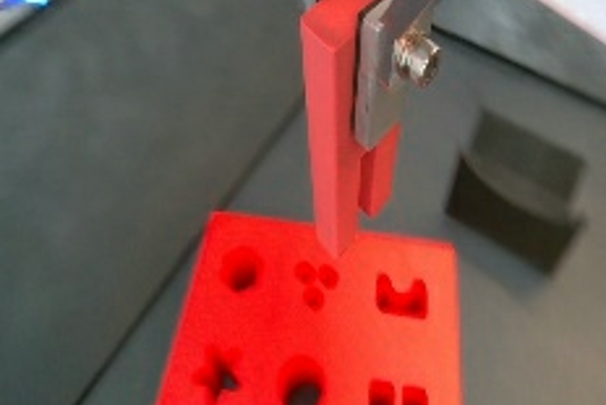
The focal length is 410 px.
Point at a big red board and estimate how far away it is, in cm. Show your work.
Location: (301, 380)
Edges: (168, 364), (458, 364)
Span in pixels = 458 - 168 = 290 px
Actual span ≈ 23.0 cm
Distance from the camera = focal length * actual span / span in pixels = 410 * 23.0 / 290 = 32.5 cm
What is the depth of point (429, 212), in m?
0.45
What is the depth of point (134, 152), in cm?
39.8
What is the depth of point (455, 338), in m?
0.33
